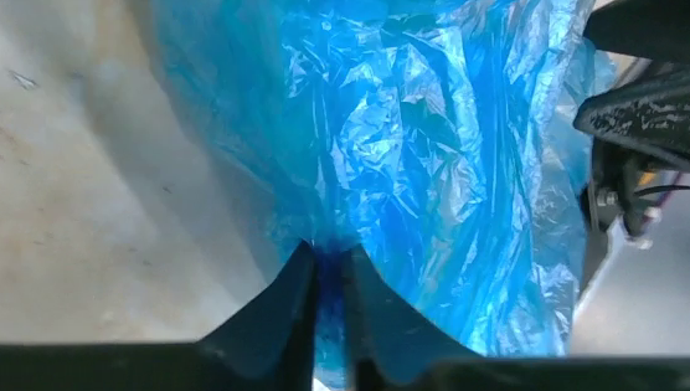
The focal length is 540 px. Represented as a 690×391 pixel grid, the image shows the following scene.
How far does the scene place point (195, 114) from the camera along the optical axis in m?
0.15

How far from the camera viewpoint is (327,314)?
13.2 cm

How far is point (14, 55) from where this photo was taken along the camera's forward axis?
0.391ft

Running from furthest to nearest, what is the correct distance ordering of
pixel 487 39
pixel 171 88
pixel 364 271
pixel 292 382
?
1. pixel 487 39
2. pixel 171 88
3. pixel 364 271
4. pixel 292 382

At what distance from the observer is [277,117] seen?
13.1 centimetres

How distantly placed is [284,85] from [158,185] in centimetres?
5.0

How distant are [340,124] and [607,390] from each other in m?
0.11

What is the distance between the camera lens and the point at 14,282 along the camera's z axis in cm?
12.9

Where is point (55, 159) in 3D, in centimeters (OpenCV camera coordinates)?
(-7.2, -0.9, 13.0)

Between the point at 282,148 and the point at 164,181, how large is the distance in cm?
4.1

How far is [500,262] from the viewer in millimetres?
178

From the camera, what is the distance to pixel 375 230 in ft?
0.48

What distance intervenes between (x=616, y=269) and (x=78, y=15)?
428 mm

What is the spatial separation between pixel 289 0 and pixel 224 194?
0.06 meters

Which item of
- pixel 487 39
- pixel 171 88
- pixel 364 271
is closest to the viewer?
pixel 364 271

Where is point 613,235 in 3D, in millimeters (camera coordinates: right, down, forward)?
(201, 30, 406)

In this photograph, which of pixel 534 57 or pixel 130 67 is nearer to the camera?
pixel 130 67

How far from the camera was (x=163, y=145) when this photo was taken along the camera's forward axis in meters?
0.15

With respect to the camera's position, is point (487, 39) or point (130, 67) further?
point (487, 39)

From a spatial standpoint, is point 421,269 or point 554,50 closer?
point 421,269

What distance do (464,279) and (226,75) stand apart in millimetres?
95

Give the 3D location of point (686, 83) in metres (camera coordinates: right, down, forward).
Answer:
(0.104, -0.034, 0.164)

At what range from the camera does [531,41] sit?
0.597ft
